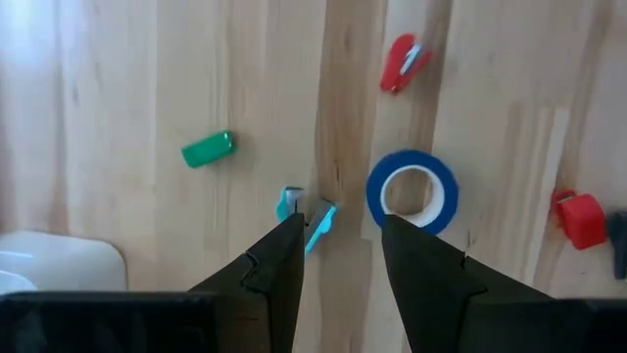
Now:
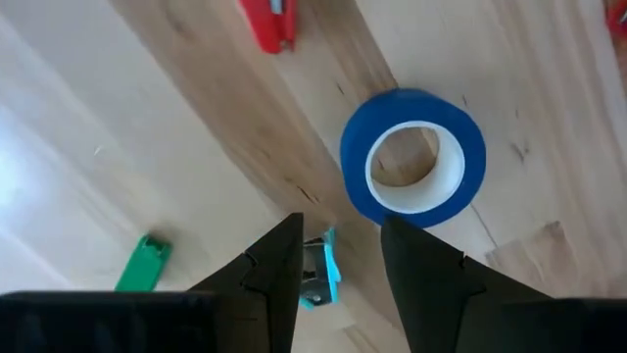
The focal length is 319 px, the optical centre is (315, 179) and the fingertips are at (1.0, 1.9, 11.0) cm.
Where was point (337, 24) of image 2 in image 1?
[423, 99]
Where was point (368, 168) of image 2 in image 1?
[385, 185]
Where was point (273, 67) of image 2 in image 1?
[376, 95]
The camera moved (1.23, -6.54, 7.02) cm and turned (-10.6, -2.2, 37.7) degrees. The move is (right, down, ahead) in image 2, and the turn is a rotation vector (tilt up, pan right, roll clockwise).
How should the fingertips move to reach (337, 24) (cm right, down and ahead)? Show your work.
In image 1: (423, 99)
Lens distortion: small
With the camera's turn undone = (423, 99) rotated by (10.6, 2.2, -37.7) degrees = (347, -25)
Shift in y = -25 − 24 = -49 px
Pixels from centre = -25 − 179 = -204 px
Depth = (focal length × move down − pixels from centre × move ahead) / shift = (319 × (-6.54) − (-204) × 7.02) / (-49) = (-2086.26 − (-1432.08)) / (-49) = -654.18 / (-49) = 13.4 cm
Right of the camera = (x − centre x) × depth / focal length = (337 − 315) × 13.4 / 319 = 0.9 cm
Down from the camera = (y − centre y) × depth / focal length = (24 − 179) × 13.4 / 319 = -6.5 cm
From the fingertips = (right, down, depth) − fingertips = (0.9, -6.5, 13.4) − (1.0, 1.9, 11.0) = (-0.1, -8.4, 2.4) cm
If I closed now, would that point be between the fingertips? no
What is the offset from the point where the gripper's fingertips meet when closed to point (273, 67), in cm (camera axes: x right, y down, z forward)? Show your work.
In image 1: (376, 95)
Lens distortion: small
With the camera's turn undone = (376, 95) rotated by (10.6, 2.2, -37.7) degrees = (304, 5)
Shift in y = 5 − 67 = -62 px
Pixels from centre = 5 − 179 = -174 px
Depth = (focal length × move down − pixels from centre × move ahead) / shift = (319 × (-6.54) − (-174) × 7.02) / (-62) = (-2086.26 − (-1221.48)) / (-62) = -864.78 / (-62) = 13.9 cm
Right of the camera = (x − centre x) × depth / focal length = (273 − 315) × 13.9 / 319 = -1.8 cm
Down from the camera = (y − centre y) × depth / focal length = (67 − 179) × 13.9 / 319 = -4.9 cm
From the fingertips = (right, down, depth) − fingertips = (-1.8, -4.9, 13.9) − (1.0, 1.9, 11.0) = (-2.8, -6.8, 2.9) cm
If I closed now, would that point be between the fingertips? no
